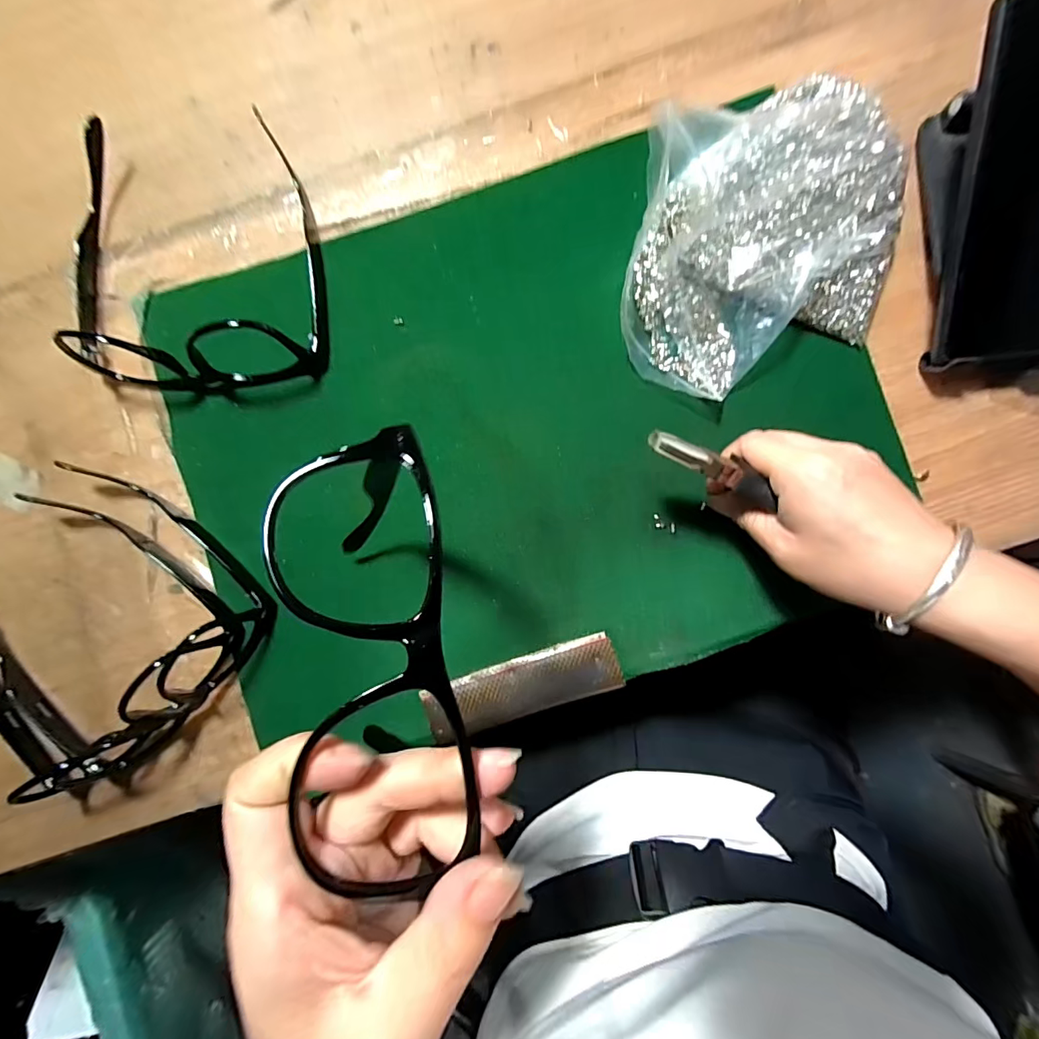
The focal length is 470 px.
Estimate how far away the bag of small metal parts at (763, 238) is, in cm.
26.9
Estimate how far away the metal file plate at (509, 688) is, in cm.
28.3
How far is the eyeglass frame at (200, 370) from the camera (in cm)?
28.4
